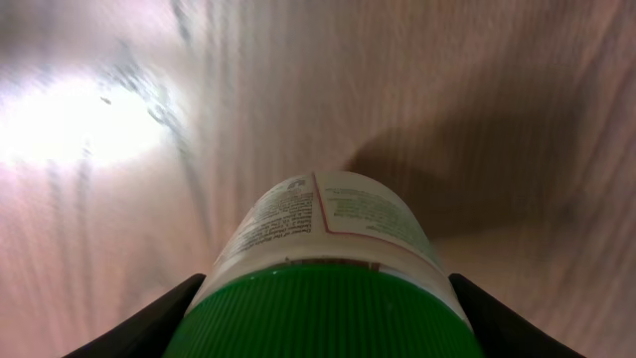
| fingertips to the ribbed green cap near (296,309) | 4 centimetres. |
